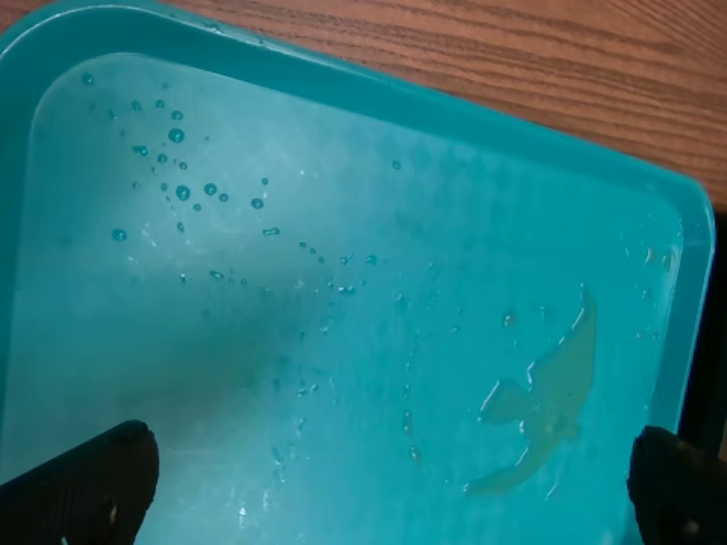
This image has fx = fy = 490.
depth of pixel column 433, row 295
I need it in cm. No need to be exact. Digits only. 25
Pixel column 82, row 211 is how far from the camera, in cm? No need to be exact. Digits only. 19
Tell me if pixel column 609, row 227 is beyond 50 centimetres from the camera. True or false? False
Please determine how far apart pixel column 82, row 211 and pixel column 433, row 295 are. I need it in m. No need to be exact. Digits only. 0.16
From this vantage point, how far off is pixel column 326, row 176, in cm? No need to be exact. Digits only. 22
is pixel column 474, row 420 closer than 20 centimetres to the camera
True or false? False
